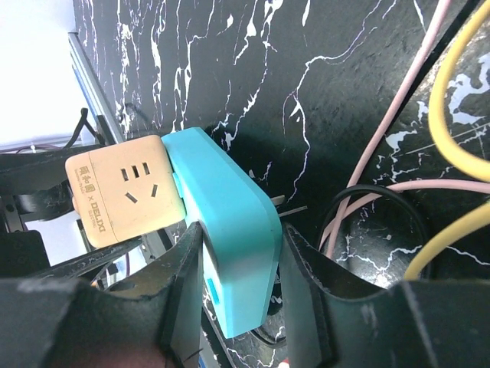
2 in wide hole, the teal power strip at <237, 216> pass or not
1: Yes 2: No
1

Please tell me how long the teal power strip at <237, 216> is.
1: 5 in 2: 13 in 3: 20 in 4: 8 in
1

